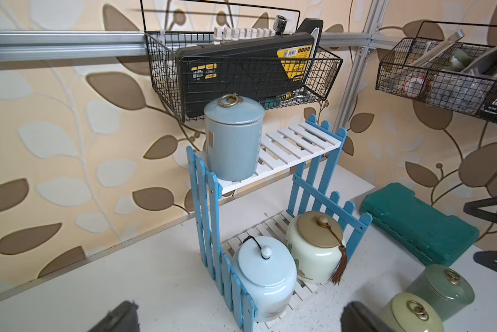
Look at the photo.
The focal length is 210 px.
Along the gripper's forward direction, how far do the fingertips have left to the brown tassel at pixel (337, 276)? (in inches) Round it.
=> That'd be 11 inches.
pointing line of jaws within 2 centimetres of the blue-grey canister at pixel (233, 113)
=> nope
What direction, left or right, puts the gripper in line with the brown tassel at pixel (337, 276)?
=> Right, no doubt.
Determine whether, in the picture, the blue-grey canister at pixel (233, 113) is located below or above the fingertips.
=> In the picture, the blue-grey canister at pixel (233, 113) is above the fingertips.
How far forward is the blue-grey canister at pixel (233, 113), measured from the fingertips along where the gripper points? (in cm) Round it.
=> 21 centimetres.
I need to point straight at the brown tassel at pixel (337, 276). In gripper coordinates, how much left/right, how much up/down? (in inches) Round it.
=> Shift 8 inches right and 11 inches down.
